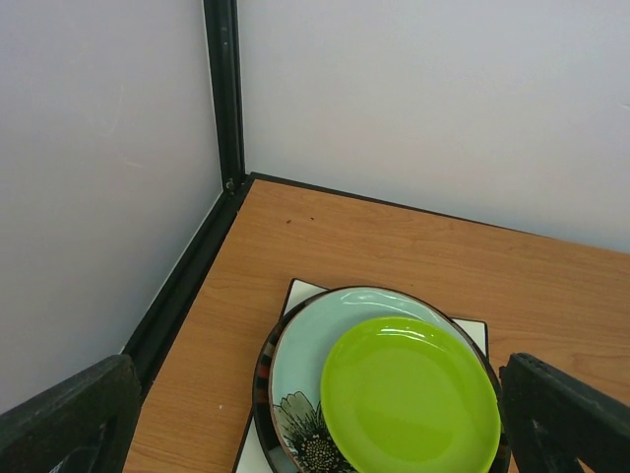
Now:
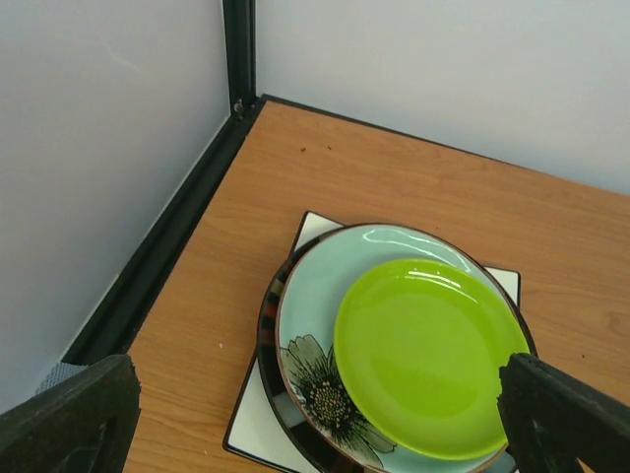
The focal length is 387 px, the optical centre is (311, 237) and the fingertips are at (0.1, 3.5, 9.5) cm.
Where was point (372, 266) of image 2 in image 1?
[352, 326]
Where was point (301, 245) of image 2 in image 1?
[289, 310]
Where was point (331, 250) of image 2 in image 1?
[315, 313]
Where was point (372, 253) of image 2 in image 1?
[352, 314]
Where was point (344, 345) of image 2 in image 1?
[330, 399]
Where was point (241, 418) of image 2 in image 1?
out of view
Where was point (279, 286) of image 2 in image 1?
[270, 348]
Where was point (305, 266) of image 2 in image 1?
[293, 329]
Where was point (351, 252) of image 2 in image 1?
[334, 314]
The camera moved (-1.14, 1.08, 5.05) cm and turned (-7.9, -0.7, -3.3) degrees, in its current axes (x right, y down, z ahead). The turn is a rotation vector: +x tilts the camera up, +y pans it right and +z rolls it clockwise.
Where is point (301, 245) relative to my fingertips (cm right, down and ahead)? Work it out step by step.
In image 1: (289, 310)
Lens distortion: small
With the camera's turn undone = (289, 310) rotated by (7.9, 0.7, 3.3) degrees = (291, 255)
Shift in x = 291 - 301 = -10 px
Pixels from centre = 291 - 311 = -20 px
Depth = (focal length * move right - pixels from centre * move ahead) / shift = (387 * (-1.14) - (-20) * 5.05) / (-10) = (-441.18 - (-101)) / (-10) = -340.18 / (-10) = 34.0 cm
Right of the camera = (x - centre x) * depth / focal length = (301 - 311) * 34.0 / 387 = -0.9 cm
Down from the camera = (y - centre y) * depth / focal length = (245 - 237) * 34.0 / 387 = 0.7 cm
From the fingertips = (right, down, depth) - fingertips = (-0.9, 0.7, 34.0) - (0.1, 3.5, 9.5) = (-1.0, -2.8, 24.5) cm
Is that point where the fingertips would close? no
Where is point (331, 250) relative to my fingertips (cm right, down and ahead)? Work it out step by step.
In image 1: (315, 313)
Lens distortion: small
With the camera's turn undone = (315, 313) rotated by (7.9, 0.7, 3.3) degrees = (317, 259)
Shift in x = 317 - 331 = -14 px
Pixels from centre = 317 - 311 = 6 px
Depth = (focal length * move right - pixels from centre * move ahead) / shift = (387 * (-1.14) - 6 * 5.05) / (-14) = (-441.18 - 30.3) / (-14) = -471.48 / (-14) = 33.7 cm
Right of the camera = (x - centre x) * depth / focal length = (331 - 311) * 33.7 / 387 = 1.7 cm
Down from the camera = (y - centre y) * depth / focal length = (250 - 237) * 33.7 / 387 = 1.1 cm
From the fingertips = (right, down, depth) - fingertips = (1.7, 1.1, 33.7) - (0.1, 3.5, 9.5) = (1.6, -2.4, 24.2) cm
Is that point where the fingertips would close? no
